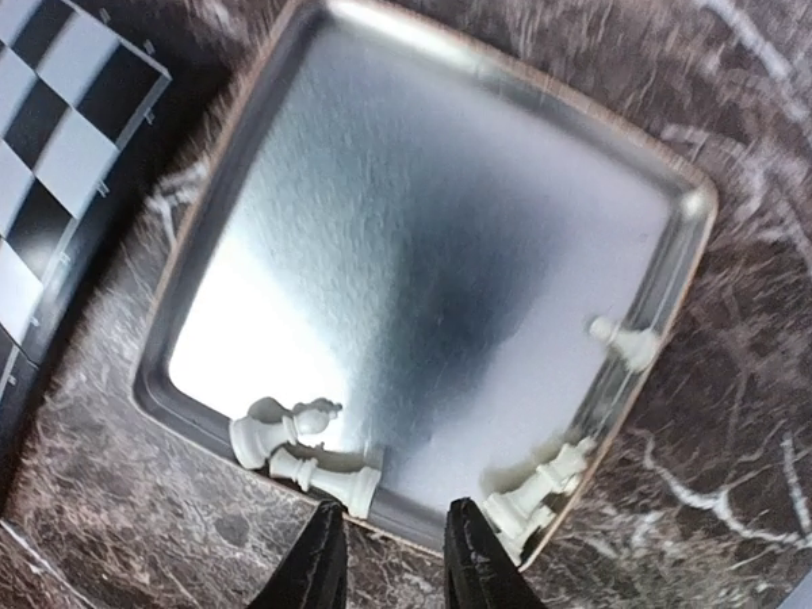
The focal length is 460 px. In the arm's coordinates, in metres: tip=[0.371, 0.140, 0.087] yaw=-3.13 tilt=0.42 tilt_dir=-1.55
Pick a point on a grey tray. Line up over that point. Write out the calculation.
Grey tray: at (420, 215)
Going straight down, the gripper lands at: (397, 423)
Error right in the picture: about 0.009 m
Error up in the picture: about 0.073 m
Picture right, in the arm's axes = (cos(yaw), sin(yaw)) = (cos(-3.13), sin(-3.13)) = (-1.000, -0.012)
Picture up, in the arm's axes = (-sin(yaw), cos(yaw)) = (0.012, -1.000)
Move = error right * picture right + error up * picture up = 0.009 * (-1.000, -0.012) + 0.073 * (0.012, -1.000) = (-0.008, -0.073) m
Target = tip + move = (0.371, 0.140) + (-0.008, -0.073) = (0.363, 0.067) m
Length of the move = sqrt((-0.008)^2 + (-0.073)^2) = 0.073 m
Lined up already (within 0.02 m)? 0.073 >= 0.02, so no
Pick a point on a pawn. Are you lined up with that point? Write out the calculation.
Pawn: at (353, 487)
Going straight down, the gripper lands at: (397, 423)
Error right in the picture: about -0.014 m
Error up in the picture: about -0.021 m
Picture right, in the arm's axes = (cos(yaw), sin(yaw)) = (cos(-3.13), sin(-3.13)) = (-1.000, -0.012)
Picture up, in the arm's axes = (-sin(yaw), cos(yaw)) = (0.012, -1.000)
Move = error right * picture right + error up * picture up = -0.014 * (-1.000, -0.012) + (-0.021) * (0.012, -1.000) = (0.014, 0.021) m
Target = tip + move = (0.371, 0.140) + (0.014, 0.021) = (0.385, 0.161) m
Length of the move = sqrt(0.014^2 + 0.021^2) = 0.025 m
Lined up (within 0.02 m)? 0.025 >= 0.02, so no
